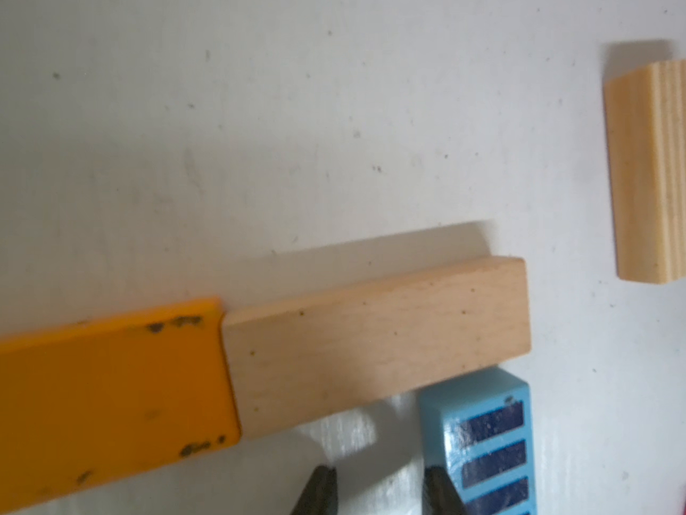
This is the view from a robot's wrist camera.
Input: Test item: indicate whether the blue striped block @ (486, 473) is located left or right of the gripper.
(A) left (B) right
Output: B
